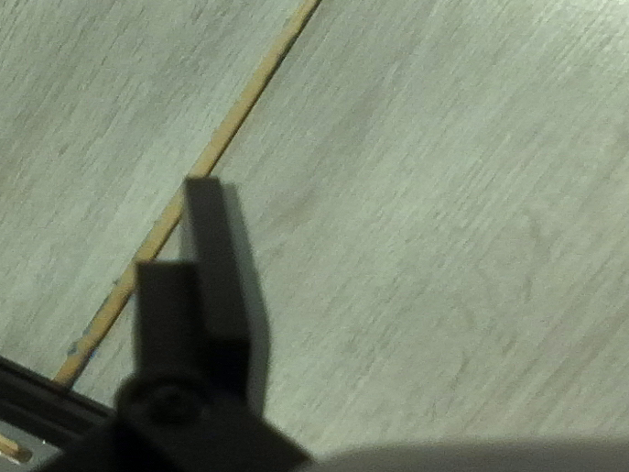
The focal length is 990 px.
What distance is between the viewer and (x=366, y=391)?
0.498 m

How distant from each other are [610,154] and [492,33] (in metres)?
0.085

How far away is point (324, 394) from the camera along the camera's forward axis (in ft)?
1.615

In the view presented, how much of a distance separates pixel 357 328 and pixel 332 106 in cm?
11.0

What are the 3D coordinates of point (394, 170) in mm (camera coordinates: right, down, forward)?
(34, -29, 457)

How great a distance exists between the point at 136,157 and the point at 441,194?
5.54 inches

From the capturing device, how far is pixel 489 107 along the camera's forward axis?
0.458 m

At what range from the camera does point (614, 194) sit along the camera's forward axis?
0.492 metres

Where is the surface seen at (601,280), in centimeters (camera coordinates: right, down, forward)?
(13.3, 2.1, 50.8)

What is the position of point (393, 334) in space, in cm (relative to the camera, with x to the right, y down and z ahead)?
(3.6, 4.7, 48.9)

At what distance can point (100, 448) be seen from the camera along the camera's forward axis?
0.105m

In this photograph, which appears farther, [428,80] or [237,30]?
[428,80]

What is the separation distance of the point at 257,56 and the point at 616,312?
22.3 cm

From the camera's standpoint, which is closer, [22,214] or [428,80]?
[22,214]

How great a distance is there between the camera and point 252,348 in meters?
0.111

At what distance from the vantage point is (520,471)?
8.3 cm

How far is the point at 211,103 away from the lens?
16.58 inches

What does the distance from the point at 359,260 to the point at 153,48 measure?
0.458 ft

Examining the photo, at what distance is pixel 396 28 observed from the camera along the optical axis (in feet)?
1.417

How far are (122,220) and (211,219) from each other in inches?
12.10
